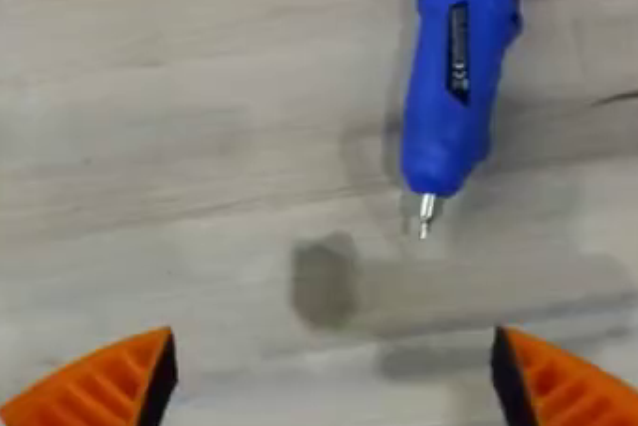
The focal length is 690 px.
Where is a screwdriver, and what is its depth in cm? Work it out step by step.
Position in the image: (468, 29)
Opposite edges: (407, 106), (490, 115)
Span in the image = √((490 - 407)² + (115 - 106)²) = 83 px
Physical span ≈ 4.5 cm
Distance from the camera = focal length · physical span / span in the image = 690 · 4.5 / 83 = 37.4 cm
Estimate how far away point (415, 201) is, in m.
0.410
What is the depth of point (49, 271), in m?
0.432
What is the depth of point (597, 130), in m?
0.396
